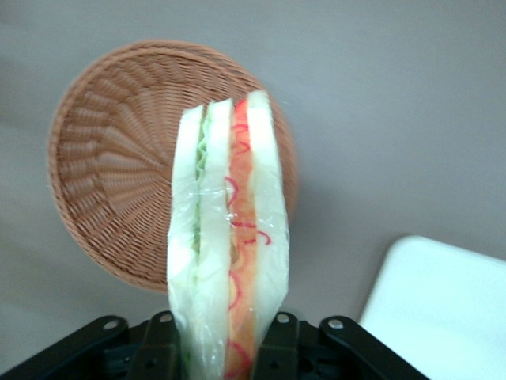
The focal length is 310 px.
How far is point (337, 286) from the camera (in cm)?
42.1
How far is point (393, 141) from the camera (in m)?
0.38
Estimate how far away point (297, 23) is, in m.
0.36
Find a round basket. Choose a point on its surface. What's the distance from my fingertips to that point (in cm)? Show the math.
Where the fingertips would meet: pixel (232, 292), depth ≈ 16.3 cm
Round basket: pixel (116, 122), depth ≈ 38.5 cm
Ahead = object depth - fingertip depth = 38.5 - 16.3 = 22.2 cm
Right of the fingertips ≈ -16.2 cm
Down from the fingertips ≈ -14.3 cm
Total distance = √(ahead² + right² + down²) = √(22.2² + (-16.2)² + (-14.3)²) = 31.0 cm
